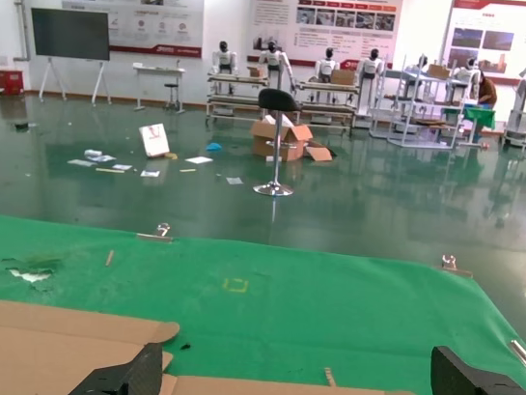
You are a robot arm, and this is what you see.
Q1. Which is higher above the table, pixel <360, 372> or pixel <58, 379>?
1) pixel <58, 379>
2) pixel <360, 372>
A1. 1

